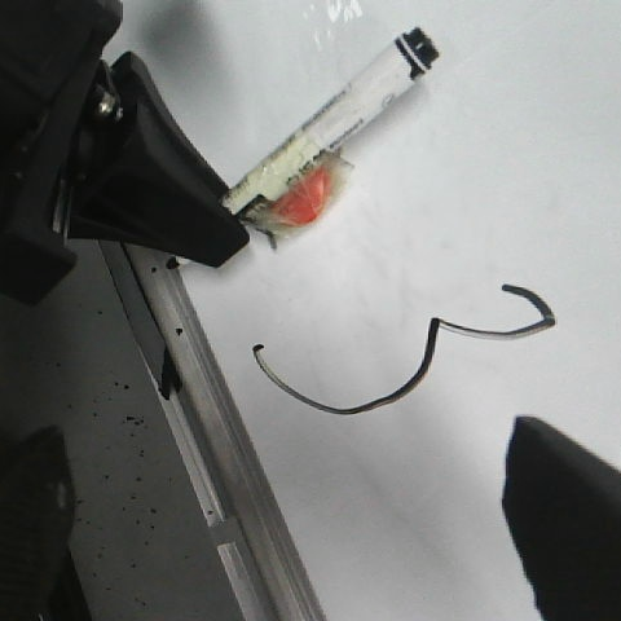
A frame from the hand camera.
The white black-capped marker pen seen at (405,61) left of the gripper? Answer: No
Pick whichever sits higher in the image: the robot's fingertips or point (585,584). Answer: The robot's fingertips
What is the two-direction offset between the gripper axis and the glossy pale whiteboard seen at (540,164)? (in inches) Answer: Right: 3.4 inches / up: 1.4 inches
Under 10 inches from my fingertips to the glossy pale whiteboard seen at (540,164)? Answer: Yes
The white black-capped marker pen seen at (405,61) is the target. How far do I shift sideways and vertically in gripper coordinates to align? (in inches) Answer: Right: 1.6 inches / up: 2.7 inches
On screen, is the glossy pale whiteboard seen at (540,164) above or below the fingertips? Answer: Above
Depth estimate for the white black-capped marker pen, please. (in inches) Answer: 8.7 inches
